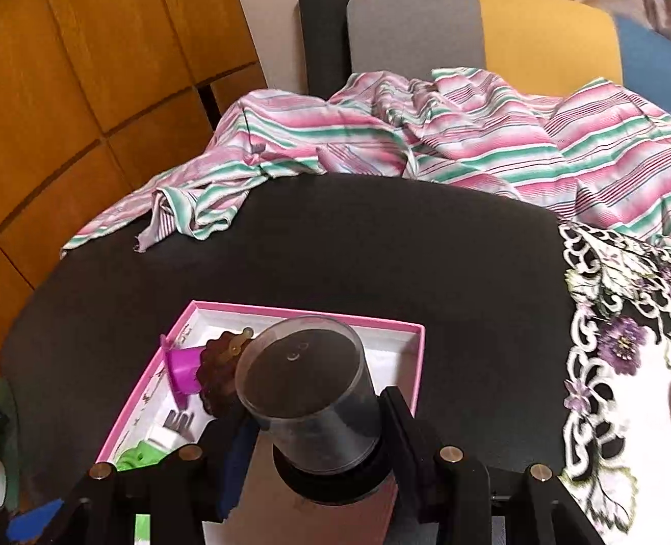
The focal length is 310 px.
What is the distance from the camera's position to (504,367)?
0.586 feet

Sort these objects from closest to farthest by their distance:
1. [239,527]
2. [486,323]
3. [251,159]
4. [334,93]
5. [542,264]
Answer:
1. [239,527]
2. [486,323]
3. [542,264]
4. [251,159]
5. [334,93]

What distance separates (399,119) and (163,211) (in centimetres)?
44.8

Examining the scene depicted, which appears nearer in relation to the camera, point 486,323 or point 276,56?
point 486,323

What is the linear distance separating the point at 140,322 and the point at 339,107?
0.44m

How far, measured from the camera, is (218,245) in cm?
35.1

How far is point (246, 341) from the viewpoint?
0.17 meters

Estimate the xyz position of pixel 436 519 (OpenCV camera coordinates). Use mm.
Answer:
(26, 60, 57)

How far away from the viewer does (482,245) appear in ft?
0.87

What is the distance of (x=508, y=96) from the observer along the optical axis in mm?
468

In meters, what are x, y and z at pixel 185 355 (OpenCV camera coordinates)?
(-0.102, 0.055, 0.191)

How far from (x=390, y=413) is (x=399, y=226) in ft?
0.77

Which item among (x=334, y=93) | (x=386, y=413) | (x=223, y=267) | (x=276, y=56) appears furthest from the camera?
(x=276, y=56)

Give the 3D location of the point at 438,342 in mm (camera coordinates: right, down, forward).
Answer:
(71, 47, 204)

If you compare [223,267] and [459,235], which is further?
[223,267]

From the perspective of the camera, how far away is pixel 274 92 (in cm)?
54.6

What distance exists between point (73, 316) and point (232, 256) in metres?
0.27

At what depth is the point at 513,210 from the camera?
29.8 cm

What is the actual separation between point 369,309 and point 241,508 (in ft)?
0.55

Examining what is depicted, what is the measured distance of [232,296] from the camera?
280mm

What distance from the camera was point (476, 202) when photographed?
318 millimetres

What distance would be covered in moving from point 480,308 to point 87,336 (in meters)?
0.42

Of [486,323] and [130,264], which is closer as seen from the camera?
[486,323]
